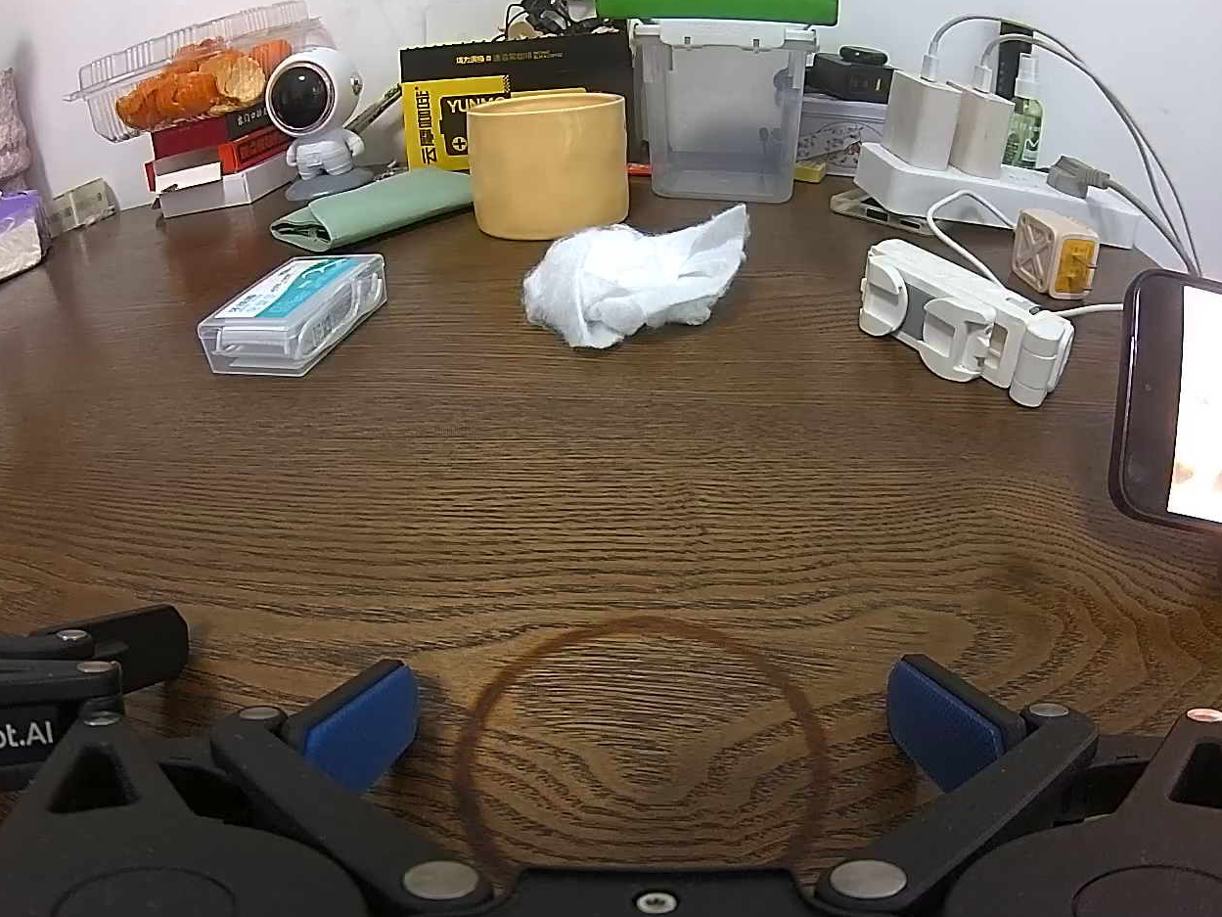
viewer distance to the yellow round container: 36cm
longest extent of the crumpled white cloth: 9cm
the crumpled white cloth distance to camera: 27cm
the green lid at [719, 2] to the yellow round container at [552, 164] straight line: 15cm
